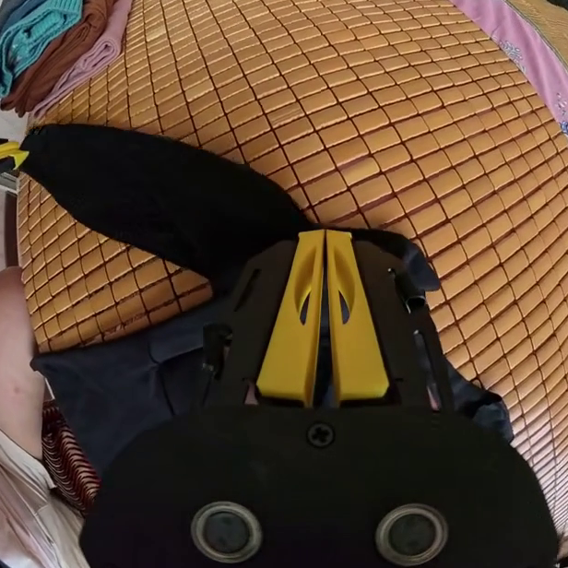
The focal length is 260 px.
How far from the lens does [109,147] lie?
0.794 ft

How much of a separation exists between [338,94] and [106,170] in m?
0.275

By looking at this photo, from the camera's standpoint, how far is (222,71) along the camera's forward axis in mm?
235

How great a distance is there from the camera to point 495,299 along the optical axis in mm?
204

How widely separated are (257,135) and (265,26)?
7.18 inches

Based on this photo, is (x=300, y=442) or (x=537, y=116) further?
(x=537, y=116)

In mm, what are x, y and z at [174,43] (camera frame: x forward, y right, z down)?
(248, -175, -326)

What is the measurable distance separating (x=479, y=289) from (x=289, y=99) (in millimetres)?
276

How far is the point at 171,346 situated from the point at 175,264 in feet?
0.249

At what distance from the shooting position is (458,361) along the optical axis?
0.211m

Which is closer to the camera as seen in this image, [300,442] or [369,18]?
[300,442]

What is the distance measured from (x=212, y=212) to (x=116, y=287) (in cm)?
13.6

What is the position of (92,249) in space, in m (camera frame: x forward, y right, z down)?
(0.258, -0.224, -0.029)

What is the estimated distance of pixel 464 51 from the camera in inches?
7.34

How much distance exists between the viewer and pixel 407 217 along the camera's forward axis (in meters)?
0.211

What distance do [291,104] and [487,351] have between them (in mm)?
326

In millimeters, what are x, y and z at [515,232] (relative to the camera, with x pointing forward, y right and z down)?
(197, 242, -42)

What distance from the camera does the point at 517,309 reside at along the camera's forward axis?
200 millimetres

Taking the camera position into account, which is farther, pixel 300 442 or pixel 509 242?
pixel 509 242

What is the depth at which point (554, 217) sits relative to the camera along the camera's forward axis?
0.610ft

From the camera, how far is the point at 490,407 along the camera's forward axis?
0.655ft
